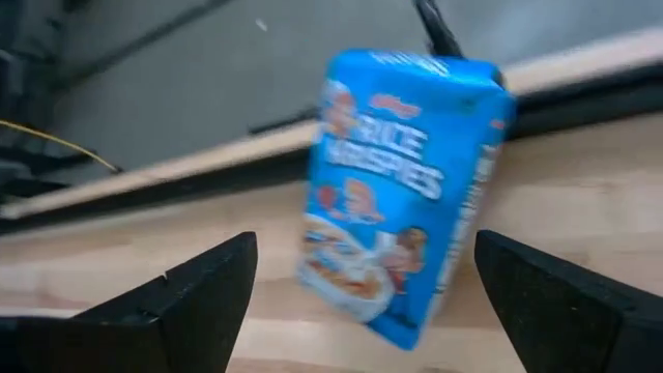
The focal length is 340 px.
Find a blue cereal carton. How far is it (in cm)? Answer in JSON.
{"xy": [399, 197], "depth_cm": 14.8}
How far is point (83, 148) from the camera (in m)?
2.317
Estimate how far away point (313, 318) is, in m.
0.227
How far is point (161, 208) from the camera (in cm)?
32.5
